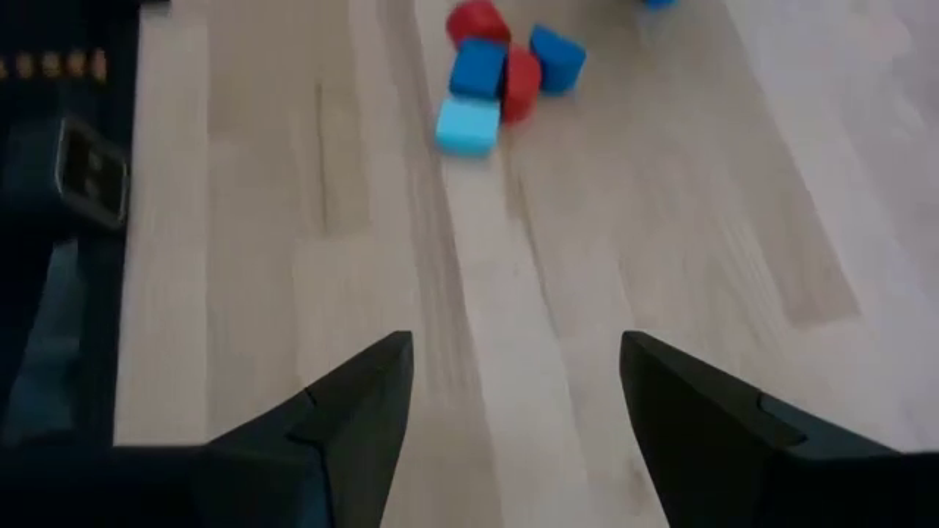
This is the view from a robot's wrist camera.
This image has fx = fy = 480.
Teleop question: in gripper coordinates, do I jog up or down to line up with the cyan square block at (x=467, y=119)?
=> Up.
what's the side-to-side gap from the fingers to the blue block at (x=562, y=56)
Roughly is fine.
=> Right: 5 cm.
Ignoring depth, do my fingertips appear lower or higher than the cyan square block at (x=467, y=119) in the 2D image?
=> Lower.
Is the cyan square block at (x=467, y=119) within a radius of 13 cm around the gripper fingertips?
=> No.
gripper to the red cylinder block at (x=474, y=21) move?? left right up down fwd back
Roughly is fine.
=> Left: 1 cm, up: 10 cm, forward: 25 cm.
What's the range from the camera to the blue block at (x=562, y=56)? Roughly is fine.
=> Roughly 29 cm.
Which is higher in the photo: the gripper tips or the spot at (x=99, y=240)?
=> The spot at (x=99, y=240).
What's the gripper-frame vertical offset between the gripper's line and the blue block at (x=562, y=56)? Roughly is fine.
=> Up: 7 cm.
